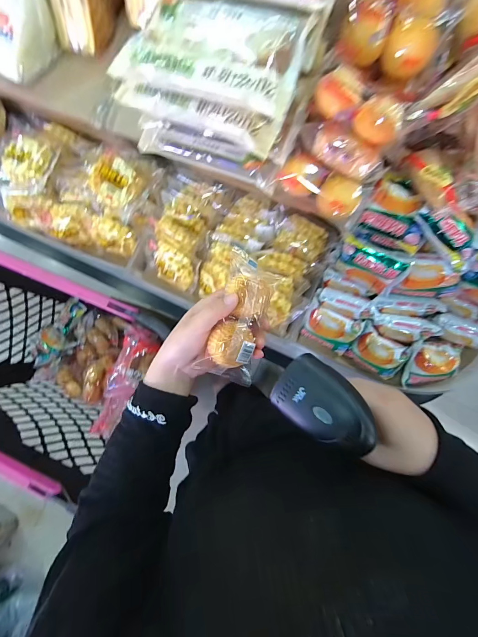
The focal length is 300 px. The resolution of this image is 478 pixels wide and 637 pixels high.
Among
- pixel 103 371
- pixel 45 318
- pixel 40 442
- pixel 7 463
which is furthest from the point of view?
pixel 45 318

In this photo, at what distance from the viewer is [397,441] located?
0.841 feet

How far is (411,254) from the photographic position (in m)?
0.390

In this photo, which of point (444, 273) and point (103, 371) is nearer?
point (444, 273)

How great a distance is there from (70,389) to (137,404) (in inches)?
24.85

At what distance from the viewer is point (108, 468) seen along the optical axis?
12.60 inches

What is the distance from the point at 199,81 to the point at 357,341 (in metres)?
0.403

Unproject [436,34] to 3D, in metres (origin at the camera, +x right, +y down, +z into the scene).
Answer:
(0.196, -0.282, 0.299)

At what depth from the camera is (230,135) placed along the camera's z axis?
31.8 centimetres

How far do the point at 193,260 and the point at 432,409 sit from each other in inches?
52.51

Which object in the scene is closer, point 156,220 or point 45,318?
point 156,220

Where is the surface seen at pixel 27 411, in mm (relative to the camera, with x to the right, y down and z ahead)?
(-528, 232, 750)

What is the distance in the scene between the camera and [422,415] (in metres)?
0.276

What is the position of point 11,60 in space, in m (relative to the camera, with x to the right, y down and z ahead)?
(-0.315, -0.356, 0.415)

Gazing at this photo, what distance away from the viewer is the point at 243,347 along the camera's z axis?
300 millimetres

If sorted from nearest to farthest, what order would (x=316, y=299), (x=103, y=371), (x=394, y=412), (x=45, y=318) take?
(x=394, y=412), (x=316, y=299), (x=103, y=371), (x=45, y=318)

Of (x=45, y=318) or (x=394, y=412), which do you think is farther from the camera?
(x=45, y=318)

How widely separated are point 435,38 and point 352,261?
237 mm

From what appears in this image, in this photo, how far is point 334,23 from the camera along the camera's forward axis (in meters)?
0.320

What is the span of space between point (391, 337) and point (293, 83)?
14.08 inches

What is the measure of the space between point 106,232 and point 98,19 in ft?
0.906

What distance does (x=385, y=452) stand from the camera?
0.260 meters

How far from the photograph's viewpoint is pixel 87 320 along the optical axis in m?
0.905
